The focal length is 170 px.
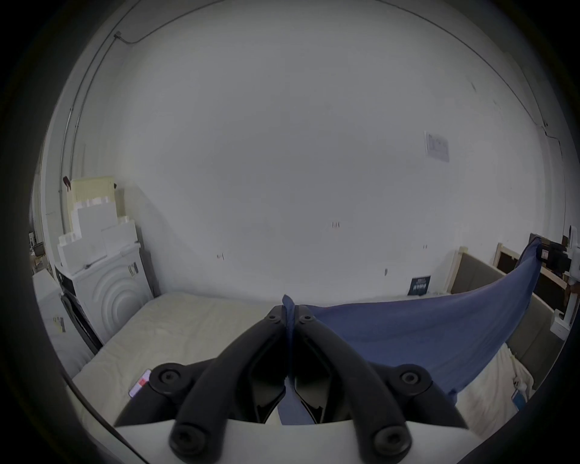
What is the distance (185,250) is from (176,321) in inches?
17.58

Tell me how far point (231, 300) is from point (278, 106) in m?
1.127

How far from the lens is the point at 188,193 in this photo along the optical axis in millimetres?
865

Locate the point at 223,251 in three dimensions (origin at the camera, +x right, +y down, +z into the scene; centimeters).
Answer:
(-38.6, 11.1, 93.8)

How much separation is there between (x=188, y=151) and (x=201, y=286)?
2.822 ft

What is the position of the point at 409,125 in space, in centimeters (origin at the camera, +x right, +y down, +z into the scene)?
(67.8, -61.2, 69.7)

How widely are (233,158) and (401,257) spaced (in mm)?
1107

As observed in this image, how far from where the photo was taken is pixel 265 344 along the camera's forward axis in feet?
0.223

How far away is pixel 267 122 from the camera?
29.59 inches

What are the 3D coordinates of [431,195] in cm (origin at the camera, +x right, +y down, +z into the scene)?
(84.4, -22.2, 78.7)

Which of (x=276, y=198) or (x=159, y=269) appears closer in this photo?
(x=276, y=198)

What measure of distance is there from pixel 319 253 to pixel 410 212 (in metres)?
0.587

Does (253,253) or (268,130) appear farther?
(253,253)

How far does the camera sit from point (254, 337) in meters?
0.071

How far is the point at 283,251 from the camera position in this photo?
915 millimetres

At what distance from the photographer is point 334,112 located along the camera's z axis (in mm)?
720

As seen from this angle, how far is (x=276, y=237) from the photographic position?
89.8 cm

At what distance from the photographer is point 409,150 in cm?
73.7

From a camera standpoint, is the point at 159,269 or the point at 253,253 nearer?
the point at 253,253

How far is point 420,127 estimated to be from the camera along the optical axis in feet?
2.266

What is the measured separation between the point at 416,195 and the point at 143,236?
183.6 centimetres
